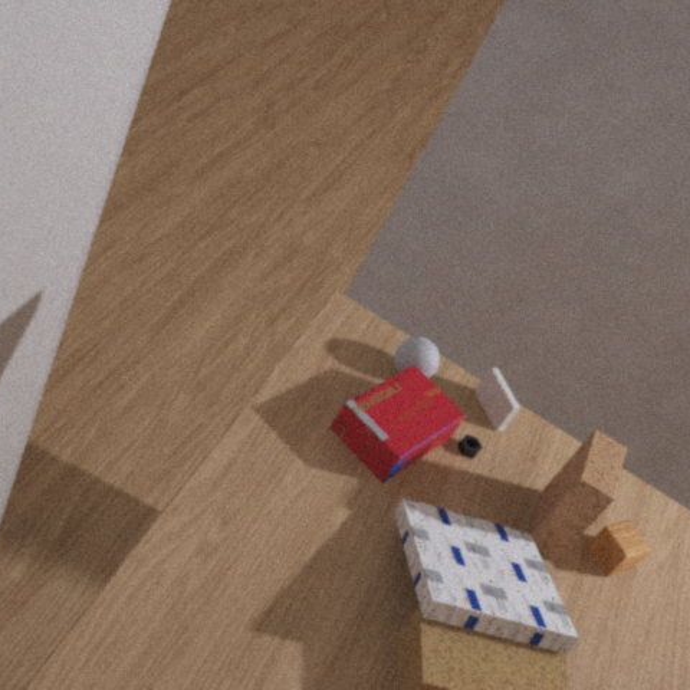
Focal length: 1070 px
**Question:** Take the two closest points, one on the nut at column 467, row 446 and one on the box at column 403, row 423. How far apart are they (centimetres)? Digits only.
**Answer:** 0.9

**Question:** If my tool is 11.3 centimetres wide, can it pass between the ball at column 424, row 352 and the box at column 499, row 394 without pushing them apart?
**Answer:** no

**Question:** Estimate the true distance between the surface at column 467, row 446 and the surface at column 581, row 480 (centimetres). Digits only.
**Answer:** 13.1

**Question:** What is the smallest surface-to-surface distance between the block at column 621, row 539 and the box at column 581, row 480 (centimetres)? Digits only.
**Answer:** 2.2

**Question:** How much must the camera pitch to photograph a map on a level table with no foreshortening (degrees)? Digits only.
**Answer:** 51

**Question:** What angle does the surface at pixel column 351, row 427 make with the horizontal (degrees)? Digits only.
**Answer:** 90

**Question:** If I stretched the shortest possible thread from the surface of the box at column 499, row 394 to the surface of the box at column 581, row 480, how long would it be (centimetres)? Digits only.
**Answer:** 7.1

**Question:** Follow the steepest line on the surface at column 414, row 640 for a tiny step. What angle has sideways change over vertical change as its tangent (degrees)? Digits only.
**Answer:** 2

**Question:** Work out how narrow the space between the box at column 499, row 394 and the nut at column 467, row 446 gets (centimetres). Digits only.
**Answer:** 3.8

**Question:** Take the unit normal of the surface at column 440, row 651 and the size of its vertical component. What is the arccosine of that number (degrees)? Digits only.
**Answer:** 0

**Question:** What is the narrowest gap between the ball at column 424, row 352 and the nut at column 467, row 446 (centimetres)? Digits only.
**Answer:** 6.6

